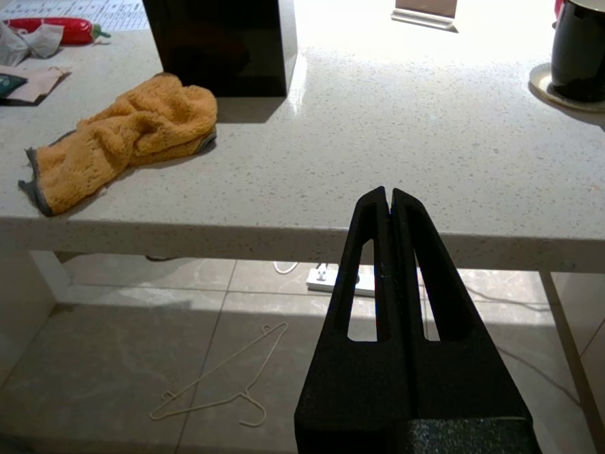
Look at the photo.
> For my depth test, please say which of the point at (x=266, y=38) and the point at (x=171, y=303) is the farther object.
the point at (x=171, y=303)
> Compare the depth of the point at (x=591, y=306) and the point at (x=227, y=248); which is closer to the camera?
the point at (x=227, y=248)
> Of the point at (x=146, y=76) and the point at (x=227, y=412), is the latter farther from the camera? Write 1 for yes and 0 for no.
1
